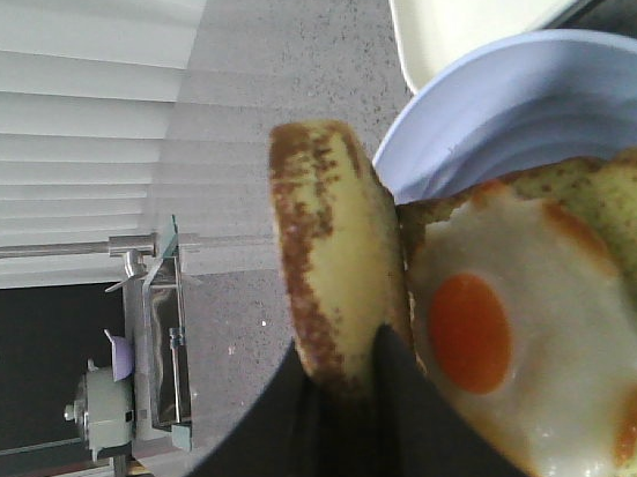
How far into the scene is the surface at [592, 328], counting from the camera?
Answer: Along the camera's viewing axis, the surface at [592, 328] is 0.143 meters out.
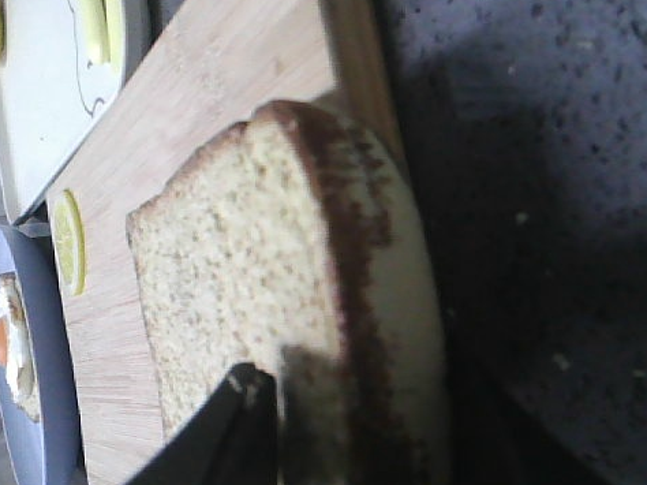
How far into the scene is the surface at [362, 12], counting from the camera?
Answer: Along the camera's viewing axis, the surface at [362, 12] is 0.157 meters out.
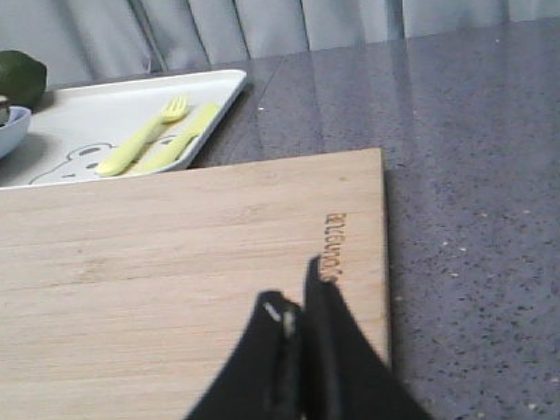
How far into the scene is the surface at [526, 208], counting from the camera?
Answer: Along the camera's viewing axis, the surface at [526, 208] is 0.346 meters out.
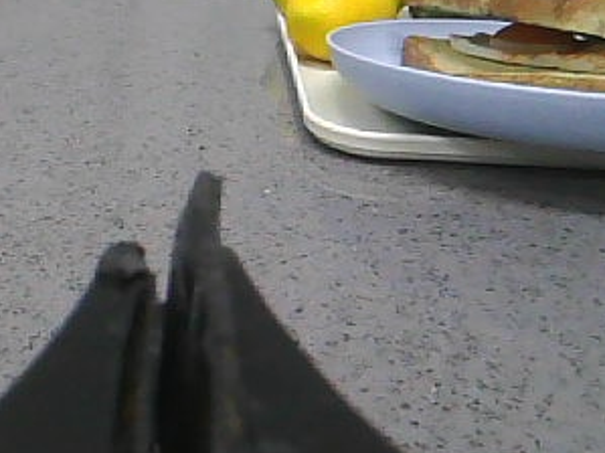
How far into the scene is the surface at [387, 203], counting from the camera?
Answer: Along the camera's viewing axis, the surface at [387, 203] is 0.418 meters out.
